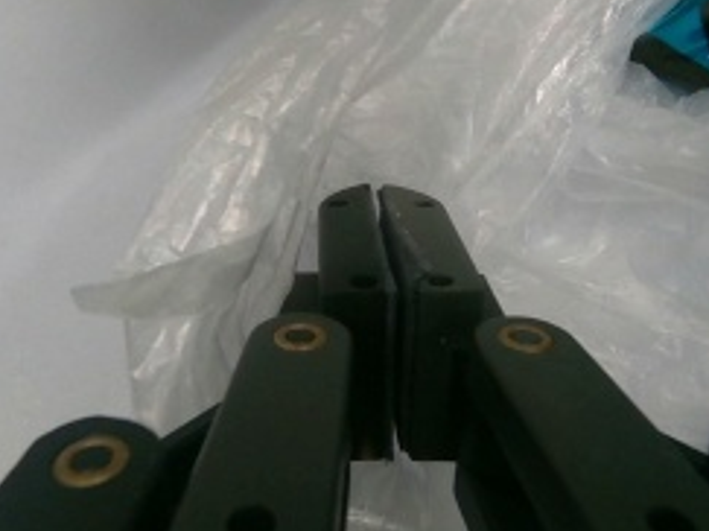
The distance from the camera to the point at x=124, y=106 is 5in.
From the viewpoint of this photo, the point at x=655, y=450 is 2in away.
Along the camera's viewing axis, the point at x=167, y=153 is 4in out.
